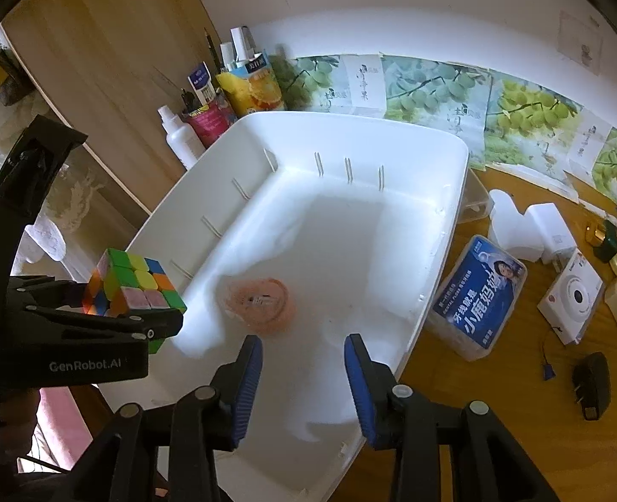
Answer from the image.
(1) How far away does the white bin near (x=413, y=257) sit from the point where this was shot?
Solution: 8.7 inches
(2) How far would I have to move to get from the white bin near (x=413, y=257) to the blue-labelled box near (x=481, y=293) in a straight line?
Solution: 2.9 inches
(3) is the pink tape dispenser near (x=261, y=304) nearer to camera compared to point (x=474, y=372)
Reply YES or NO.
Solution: NO
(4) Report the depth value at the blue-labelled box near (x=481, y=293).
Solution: 6.2 inches
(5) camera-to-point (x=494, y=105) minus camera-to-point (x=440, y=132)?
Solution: 3.1 inches
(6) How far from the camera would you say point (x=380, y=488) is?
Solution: 5.0 inches
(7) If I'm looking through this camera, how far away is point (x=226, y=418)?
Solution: 2.5 inches
